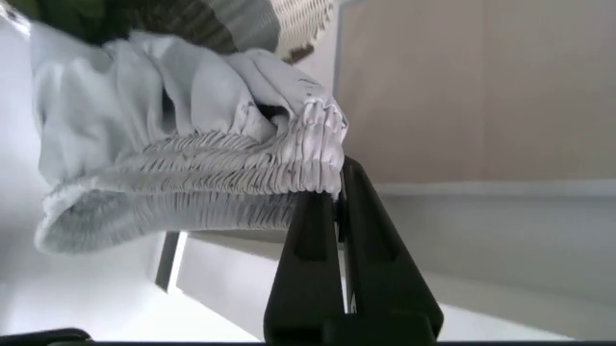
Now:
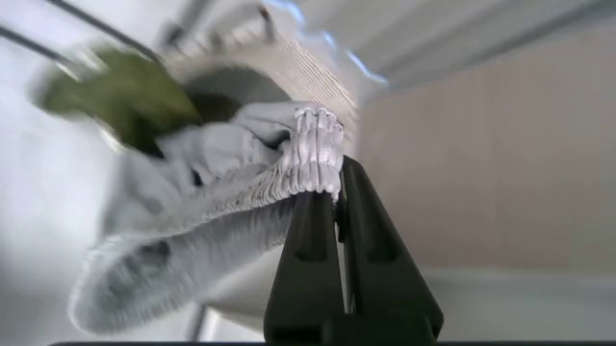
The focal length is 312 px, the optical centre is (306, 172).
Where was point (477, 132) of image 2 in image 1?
[471, 42]
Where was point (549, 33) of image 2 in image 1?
out of view
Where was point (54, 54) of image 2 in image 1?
out of view
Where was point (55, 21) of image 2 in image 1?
out of view
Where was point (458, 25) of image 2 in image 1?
out of view
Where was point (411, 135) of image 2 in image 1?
[398, 49]
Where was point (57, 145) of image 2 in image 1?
out of view
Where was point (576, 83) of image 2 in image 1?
out of view
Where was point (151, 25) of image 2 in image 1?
out of view
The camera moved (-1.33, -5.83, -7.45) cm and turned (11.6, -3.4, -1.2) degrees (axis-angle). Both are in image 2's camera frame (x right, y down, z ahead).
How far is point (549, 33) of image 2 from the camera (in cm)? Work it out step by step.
In image 1: out of view, so can't triangulate
Depth ≈ 102.6 cm
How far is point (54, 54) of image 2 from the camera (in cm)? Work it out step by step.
In image 1: out of view, so can't triangulate
Depth ≈ 75.7 cm
